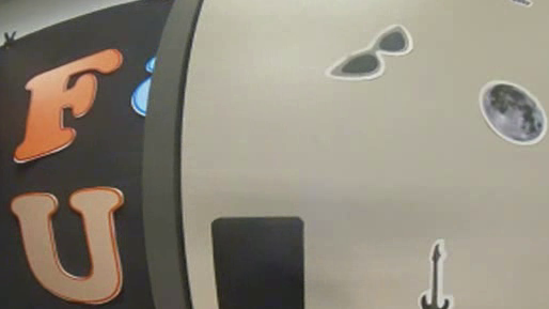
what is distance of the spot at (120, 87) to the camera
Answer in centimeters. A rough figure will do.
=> ~79 cm.
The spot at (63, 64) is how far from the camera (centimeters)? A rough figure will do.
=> ~82 cm.
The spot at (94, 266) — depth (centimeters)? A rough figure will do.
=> ~67 cm.
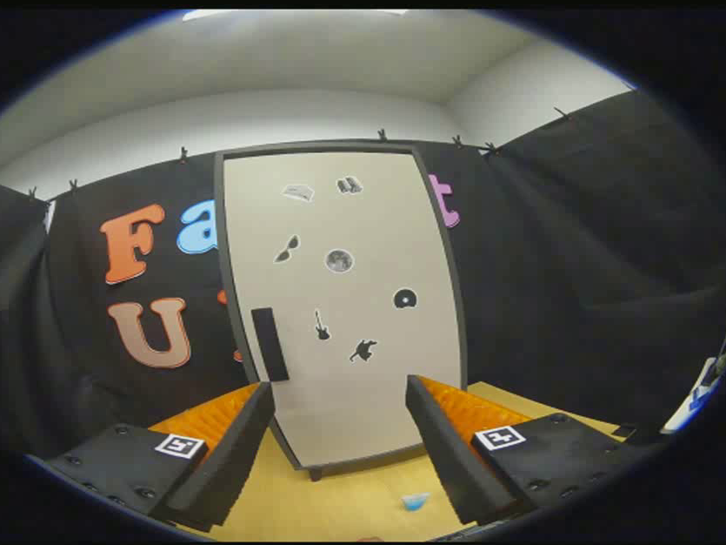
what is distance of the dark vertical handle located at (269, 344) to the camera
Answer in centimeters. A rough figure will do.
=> ~44 cm.
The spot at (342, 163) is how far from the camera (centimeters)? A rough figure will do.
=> ~52 cm.
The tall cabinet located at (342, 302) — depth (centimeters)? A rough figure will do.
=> ~48 cm.
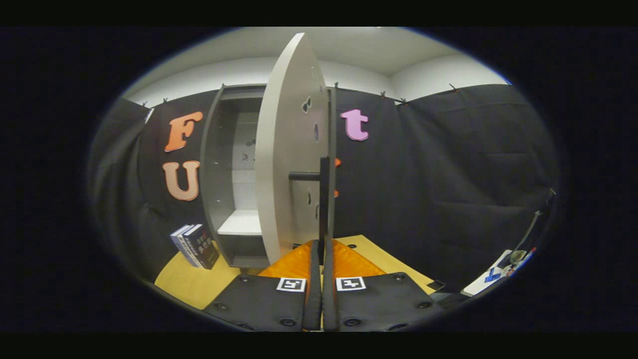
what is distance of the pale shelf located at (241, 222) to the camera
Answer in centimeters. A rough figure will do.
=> ~57 cm.
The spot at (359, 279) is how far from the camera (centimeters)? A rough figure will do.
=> ~7 cm.
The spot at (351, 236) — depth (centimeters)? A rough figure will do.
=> ~110 cm.
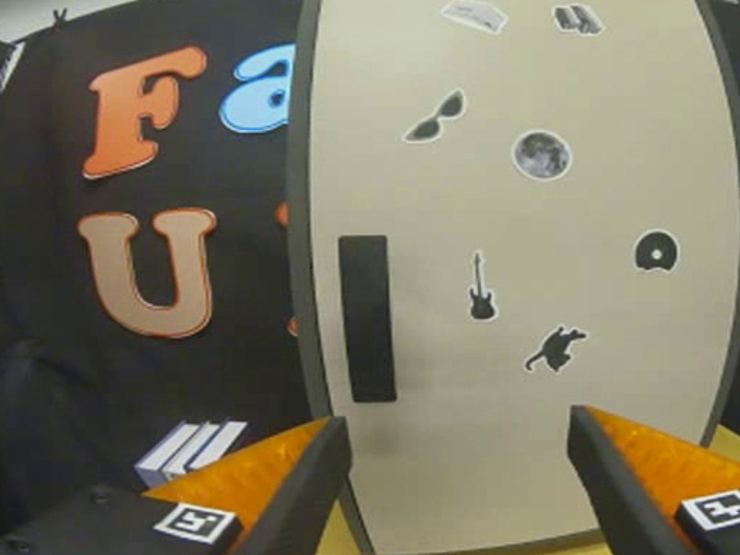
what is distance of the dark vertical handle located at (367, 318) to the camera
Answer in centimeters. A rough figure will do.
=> ~31 cm.
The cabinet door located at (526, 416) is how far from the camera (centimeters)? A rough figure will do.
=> ~32 cm.
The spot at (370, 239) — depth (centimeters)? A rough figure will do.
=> ~30 cm.
